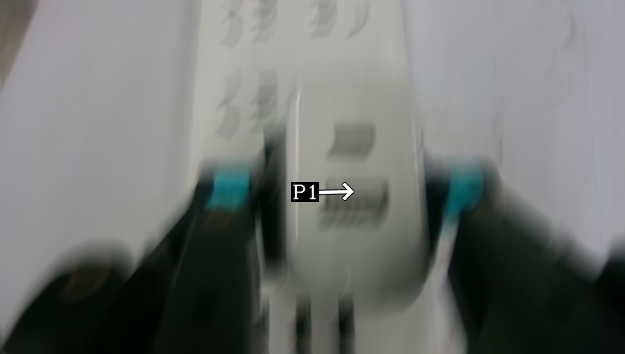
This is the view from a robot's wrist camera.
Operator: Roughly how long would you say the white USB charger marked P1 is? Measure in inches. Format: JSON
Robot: {"value_in": 2.3}
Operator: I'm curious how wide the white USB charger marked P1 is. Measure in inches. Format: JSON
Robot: {"value_in": 1.3}
